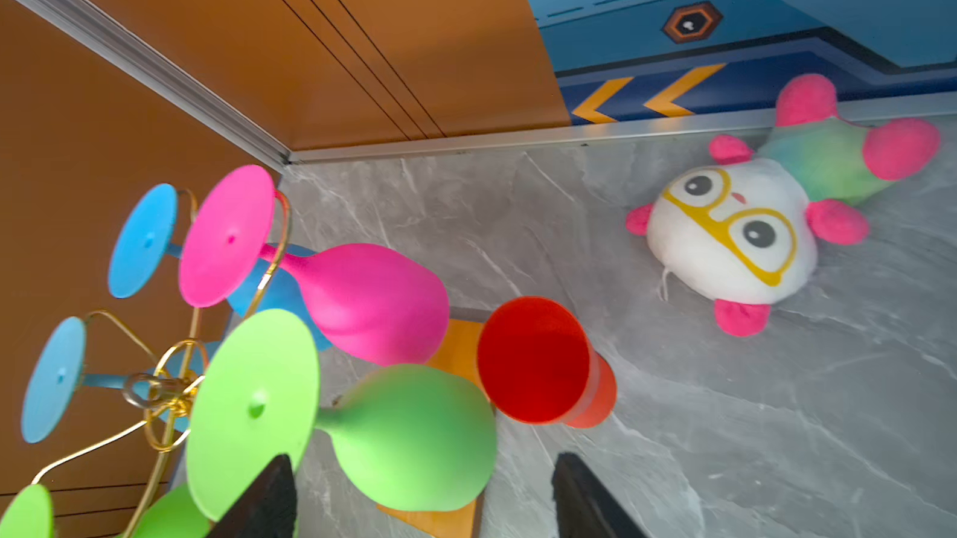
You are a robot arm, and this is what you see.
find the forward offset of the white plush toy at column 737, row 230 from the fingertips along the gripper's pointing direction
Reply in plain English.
Depth-wise, along the approach, the white plush toy at column 737, row 230 lies in front of the fingers by 23.0 centimetres.

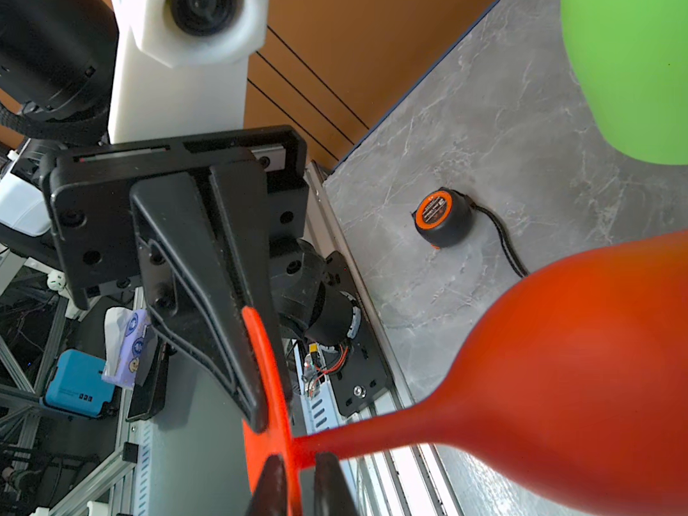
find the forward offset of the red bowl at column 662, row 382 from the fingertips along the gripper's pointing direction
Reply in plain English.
Depth-wise, along the approach, the red bowl at column 662, row 382 lies in front of the fingers by 1.5 centimetres.

